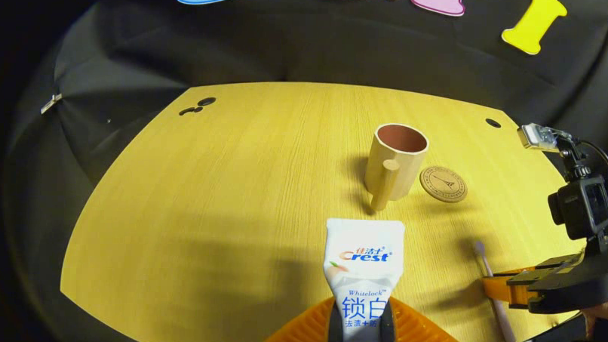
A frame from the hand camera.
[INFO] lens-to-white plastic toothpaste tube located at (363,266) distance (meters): 0.121
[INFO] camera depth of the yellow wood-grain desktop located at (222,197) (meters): 0.362
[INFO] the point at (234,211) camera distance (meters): 0.341
